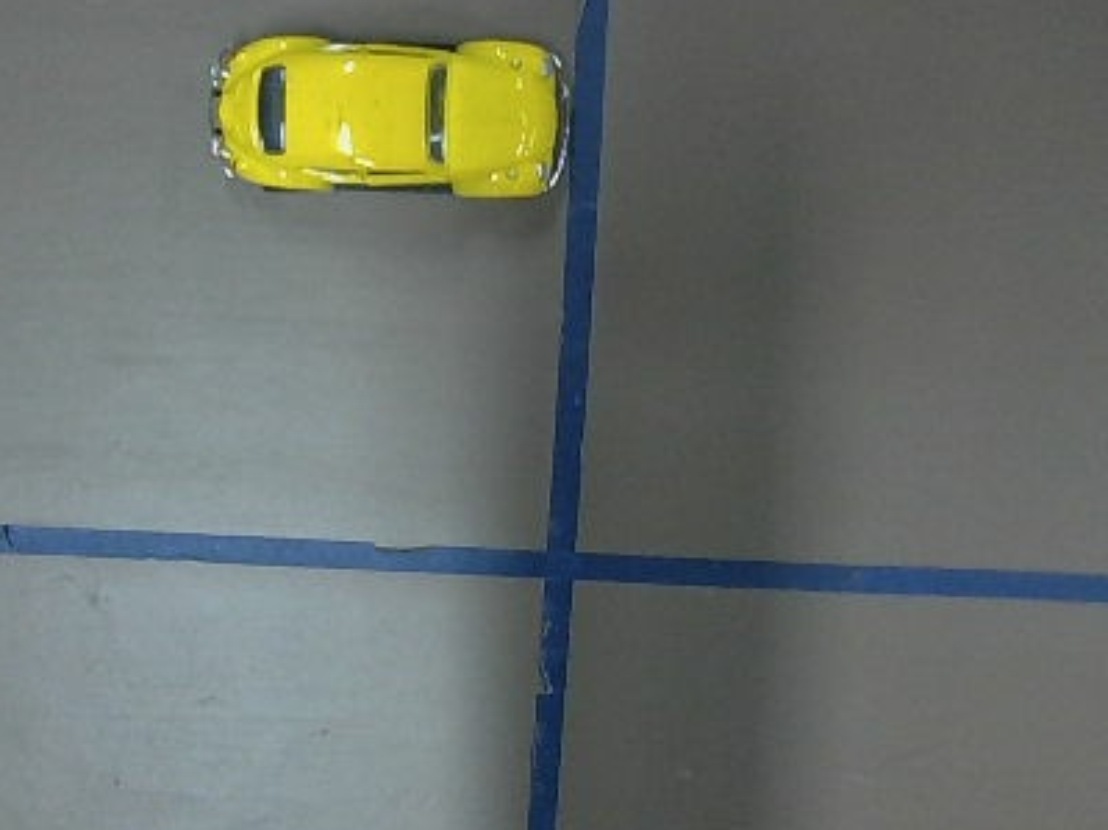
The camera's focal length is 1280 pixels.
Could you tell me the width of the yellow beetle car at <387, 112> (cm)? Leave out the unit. 4.2
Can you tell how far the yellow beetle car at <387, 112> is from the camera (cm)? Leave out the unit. 38.6
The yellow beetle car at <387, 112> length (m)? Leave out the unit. 0.110
